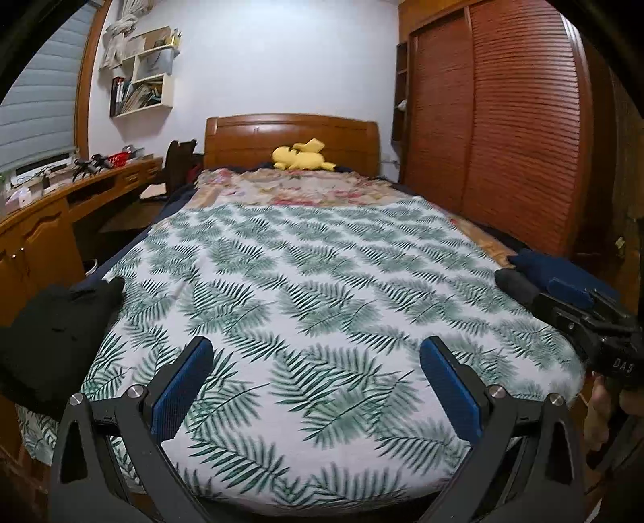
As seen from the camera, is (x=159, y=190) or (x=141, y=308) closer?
(x=141, y=308)

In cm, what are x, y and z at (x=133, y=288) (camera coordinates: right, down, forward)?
(-38.4, 3.2, 42.2)

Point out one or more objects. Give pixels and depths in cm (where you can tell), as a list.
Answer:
- bed (322, 290): 48.1 cm
- yellow plush toy (302, 157): 157.4 cm
- headboard (290, 133): 163.0 cm
- black garment (52, 334)

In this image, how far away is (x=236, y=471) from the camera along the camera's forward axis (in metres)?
0.175

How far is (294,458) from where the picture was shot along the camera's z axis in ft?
0.647

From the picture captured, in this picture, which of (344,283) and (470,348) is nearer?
(470,348)

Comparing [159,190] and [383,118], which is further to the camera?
[383,118]

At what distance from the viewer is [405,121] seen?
1.444 meters

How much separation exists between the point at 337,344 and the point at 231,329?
0.531ft

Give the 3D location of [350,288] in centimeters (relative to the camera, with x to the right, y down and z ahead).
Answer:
(6.7, 3.0, 49.1)

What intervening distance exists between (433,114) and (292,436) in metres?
1.647

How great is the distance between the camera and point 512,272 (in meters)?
0.494

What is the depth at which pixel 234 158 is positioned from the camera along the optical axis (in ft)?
5.306

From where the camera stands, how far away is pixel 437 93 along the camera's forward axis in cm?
107.3

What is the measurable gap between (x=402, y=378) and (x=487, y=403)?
25.9 centimetres

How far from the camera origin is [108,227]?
96.0cm

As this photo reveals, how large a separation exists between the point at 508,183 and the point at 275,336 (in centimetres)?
104.4

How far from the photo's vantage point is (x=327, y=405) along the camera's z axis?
0.855 feet
